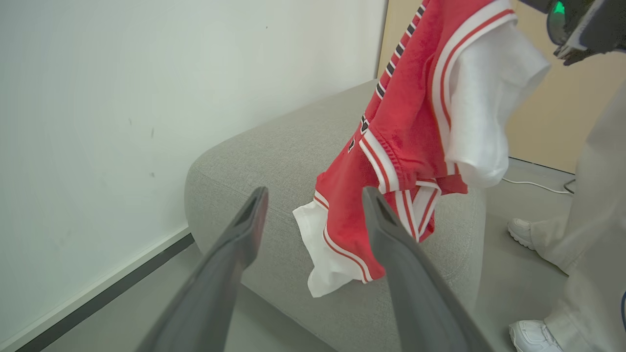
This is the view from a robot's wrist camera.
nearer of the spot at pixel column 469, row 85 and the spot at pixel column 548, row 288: spot at pixel column 469, row 85
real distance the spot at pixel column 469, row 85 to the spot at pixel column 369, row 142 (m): 0.088
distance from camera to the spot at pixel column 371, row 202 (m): 0.105
